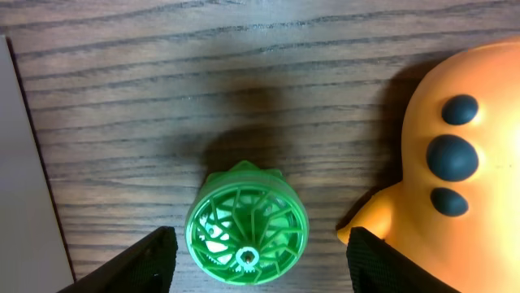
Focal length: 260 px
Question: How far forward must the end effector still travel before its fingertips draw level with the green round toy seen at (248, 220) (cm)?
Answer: Approximately 0.8 centimetres.

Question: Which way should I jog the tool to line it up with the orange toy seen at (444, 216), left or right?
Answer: Right.

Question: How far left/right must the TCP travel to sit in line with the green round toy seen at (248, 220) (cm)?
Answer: 0.3 centimetres left.

